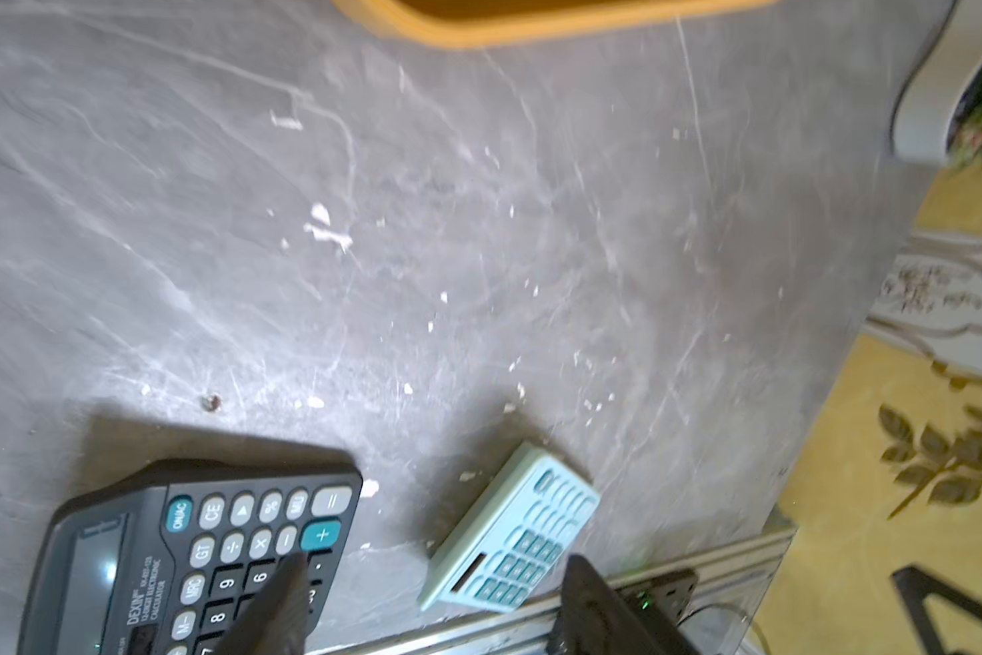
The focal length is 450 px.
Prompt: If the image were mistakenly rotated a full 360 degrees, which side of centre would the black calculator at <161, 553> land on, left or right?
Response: left

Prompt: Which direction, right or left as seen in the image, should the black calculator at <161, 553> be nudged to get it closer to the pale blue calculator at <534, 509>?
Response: right

